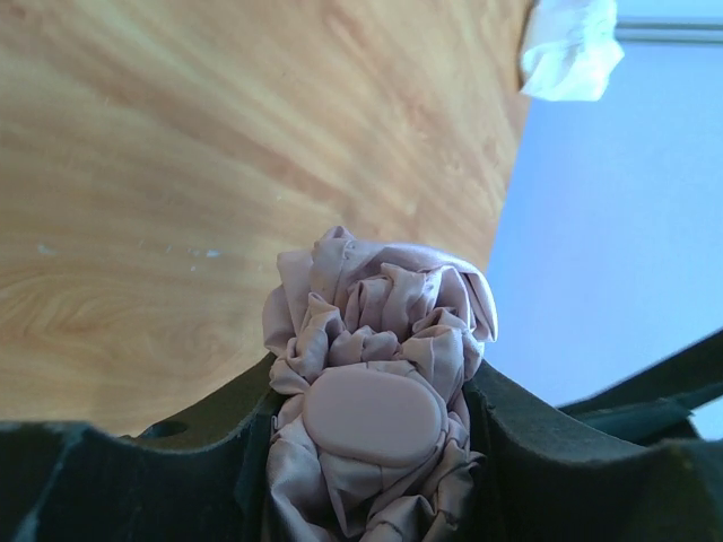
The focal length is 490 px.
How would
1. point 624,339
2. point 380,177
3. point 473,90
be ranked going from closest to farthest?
point 380,177 < point 473,90 < point 624,339

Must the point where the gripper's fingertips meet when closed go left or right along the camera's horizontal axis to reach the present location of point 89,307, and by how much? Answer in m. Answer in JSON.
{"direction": "left", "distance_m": 0.109}

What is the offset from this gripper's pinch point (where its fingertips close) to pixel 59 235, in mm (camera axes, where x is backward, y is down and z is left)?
(-25, -31, 110)

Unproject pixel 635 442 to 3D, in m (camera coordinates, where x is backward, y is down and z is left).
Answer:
(-0.193, 0.070, -0.112)

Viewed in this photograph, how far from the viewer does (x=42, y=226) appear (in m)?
0.169

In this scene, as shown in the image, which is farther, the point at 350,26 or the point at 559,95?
the point at 559,95

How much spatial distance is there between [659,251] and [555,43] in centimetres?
34.1

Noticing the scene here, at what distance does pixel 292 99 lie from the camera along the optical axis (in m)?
0.266

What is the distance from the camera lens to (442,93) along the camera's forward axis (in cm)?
44.7

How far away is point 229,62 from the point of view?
0.732 ft

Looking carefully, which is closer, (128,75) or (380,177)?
(128,75)

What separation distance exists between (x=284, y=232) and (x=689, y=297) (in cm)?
65.4

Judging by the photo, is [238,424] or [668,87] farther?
[668,87]

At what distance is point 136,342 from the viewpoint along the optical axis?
0.701 ft

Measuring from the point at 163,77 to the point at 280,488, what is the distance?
174mm

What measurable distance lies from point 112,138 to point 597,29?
2.012 ft

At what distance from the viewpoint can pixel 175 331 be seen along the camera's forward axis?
0.232m

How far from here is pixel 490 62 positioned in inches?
21.53

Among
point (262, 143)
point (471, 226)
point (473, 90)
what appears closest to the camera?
point (262, 143)

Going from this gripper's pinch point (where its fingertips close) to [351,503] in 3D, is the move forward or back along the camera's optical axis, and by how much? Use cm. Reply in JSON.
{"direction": "back", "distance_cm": 6.5}

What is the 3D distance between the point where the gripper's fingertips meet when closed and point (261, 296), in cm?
14.7

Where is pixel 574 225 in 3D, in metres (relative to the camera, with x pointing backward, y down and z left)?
(-0.763, -0.073, -0.339)

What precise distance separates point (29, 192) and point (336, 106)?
0.185 m

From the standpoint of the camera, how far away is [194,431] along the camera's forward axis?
2.82 inches

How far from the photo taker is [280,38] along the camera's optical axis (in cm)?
24.9

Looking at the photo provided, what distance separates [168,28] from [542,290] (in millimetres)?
694

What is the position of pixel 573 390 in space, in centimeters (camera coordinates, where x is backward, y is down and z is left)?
(-73.2, 18.3, -32.5)
